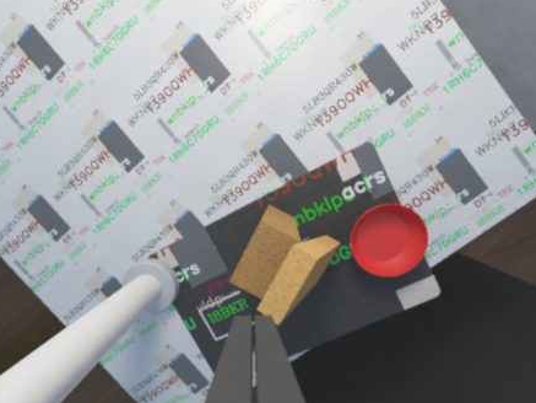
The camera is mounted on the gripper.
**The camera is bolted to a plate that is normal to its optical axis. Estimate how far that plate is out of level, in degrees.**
approx. 6 deg

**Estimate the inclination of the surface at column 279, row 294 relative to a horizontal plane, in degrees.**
approx. 20 deg

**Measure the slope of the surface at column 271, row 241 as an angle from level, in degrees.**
approx. 0 deg

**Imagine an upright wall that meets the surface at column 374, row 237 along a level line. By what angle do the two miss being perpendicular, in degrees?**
approx. 0 deg

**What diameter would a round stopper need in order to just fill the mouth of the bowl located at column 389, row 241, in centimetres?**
approx. 10 centimetres

